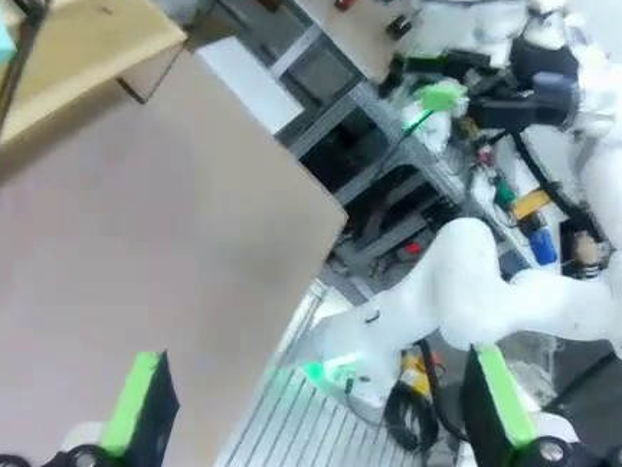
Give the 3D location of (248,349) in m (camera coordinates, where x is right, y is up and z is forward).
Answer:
(-0.092, -0.172, 0.758)

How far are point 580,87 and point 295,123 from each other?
176.1 cm

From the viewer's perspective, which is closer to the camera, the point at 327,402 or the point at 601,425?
the point at 327,402

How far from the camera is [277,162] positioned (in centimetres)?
101.5

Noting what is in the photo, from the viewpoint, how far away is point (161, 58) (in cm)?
93.3

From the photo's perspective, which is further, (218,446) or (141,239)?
(141,239)

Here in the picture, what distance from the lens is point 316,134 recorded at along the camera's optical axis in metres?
2.019

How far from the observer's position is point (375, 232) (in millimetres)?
2352

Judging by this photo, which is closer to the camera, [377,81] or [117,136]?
[117,136]

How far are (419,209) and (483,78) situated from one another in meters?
1.658

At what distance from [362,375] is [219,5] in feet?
8.399

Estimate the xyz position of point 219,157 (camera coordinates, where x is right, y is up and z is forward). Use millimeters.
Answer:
(-162, 134, 912)

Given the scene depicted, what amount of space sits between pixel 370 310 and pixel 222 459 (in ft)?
1.238

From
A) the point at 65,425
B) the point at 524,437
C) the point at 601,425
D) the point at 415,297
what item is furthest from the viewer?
the point at 601,425

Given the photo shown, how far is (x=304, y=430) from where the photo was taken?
922 millimetres

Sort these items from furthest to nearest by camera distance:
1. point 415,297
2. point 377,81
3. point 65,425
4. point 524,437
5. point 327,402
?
point 377,81 > point 327,402 > point 415,297 > point 65,425 > point 524,437

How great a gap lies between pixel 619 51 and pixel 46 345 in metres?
3.405

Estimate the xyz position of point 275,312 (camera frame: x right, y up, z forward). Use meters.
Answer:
(-0.056, -0.126, 0.829)

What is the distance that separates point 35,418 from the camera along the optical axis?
50.5 cm

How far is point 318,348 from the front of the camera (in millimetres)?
1018

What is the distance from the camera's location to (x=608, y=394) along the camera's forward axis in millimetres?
2655

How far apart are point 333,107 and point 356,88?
12.8 centimetres

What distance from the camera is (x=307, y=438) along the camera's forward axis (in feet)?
2.997
